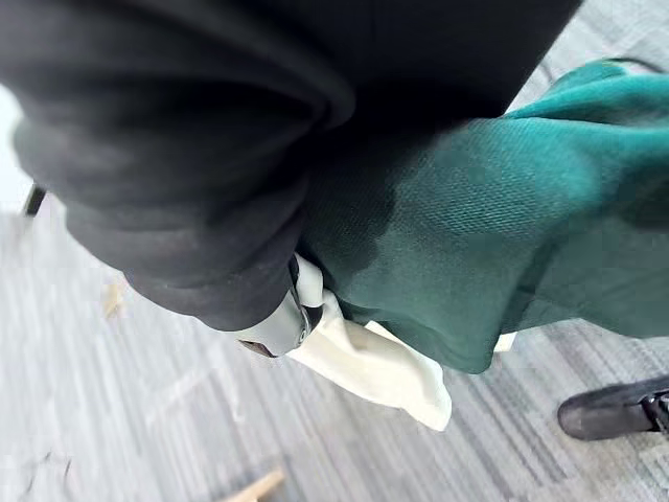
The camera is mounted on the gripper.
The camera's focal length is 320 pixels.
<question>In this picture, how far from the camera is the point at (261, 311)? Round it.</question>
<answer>Close to 9 cm.</answer>
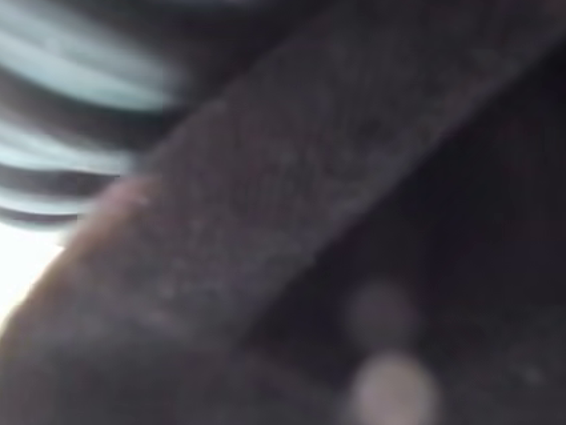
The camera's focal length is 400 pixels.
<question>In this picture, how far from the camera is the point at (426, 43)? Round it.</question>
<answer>Close to 5 cm.</answer>
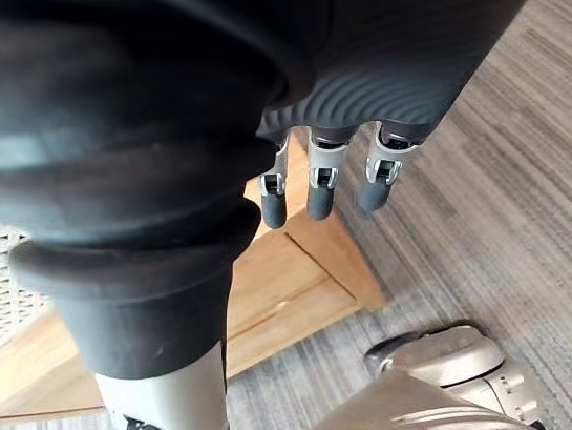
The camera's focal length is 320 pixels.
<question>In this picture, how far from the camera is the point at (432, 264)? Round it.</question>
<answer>Close to 60 cm.</answer>
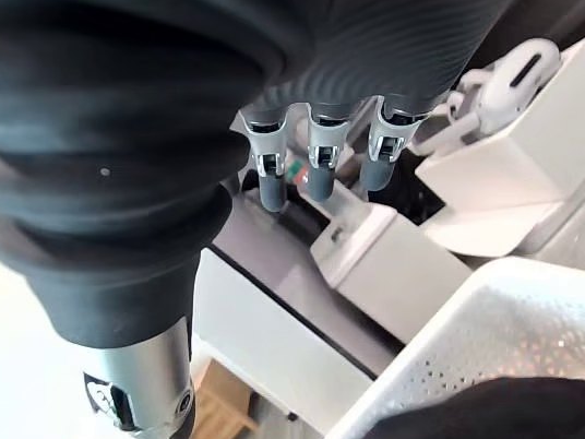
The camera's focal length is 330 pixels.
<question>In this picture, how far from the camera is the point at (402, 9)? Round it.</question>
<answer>Close to 6 cm.</answer>
